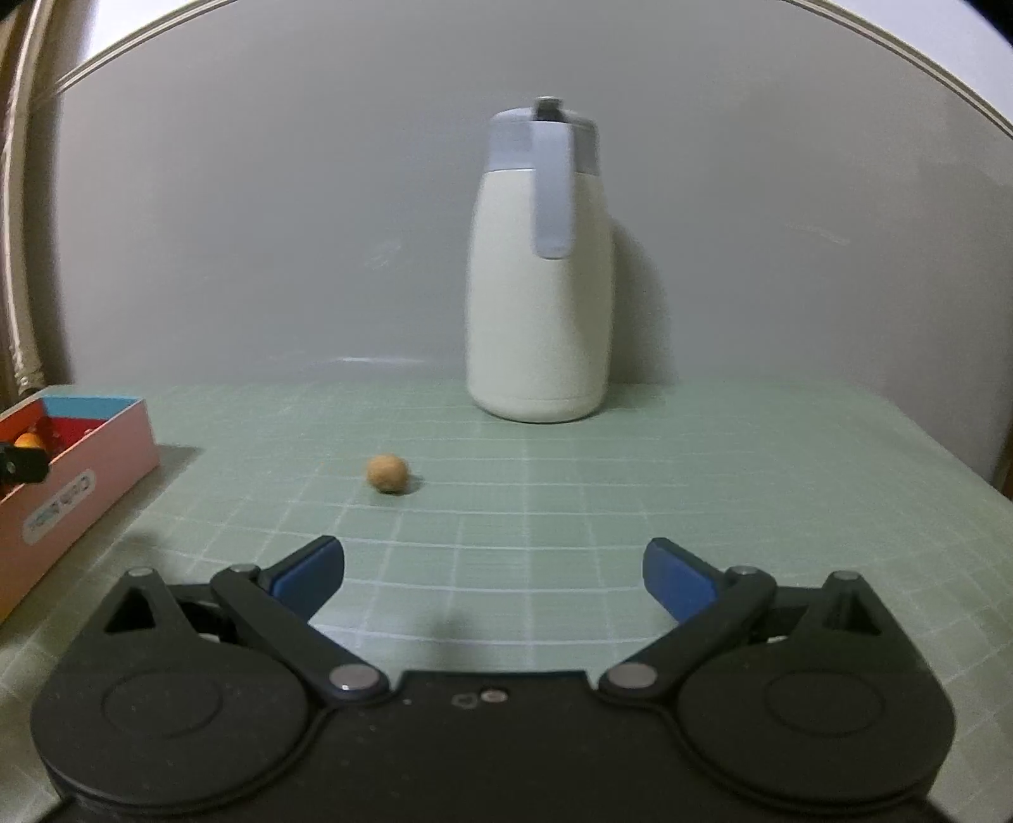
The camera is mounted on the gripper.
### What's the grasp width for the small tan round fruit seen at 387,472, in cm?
3.0 cm

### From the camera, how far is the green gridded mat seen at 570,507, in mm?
296 mm

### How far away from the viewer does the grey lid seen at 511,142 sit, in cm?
33.2 cm

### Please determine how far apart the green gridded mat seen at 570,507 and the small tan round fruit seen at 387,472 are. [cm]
11.9 cm

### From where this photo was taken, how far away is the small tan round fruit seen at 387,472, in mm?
295 mm

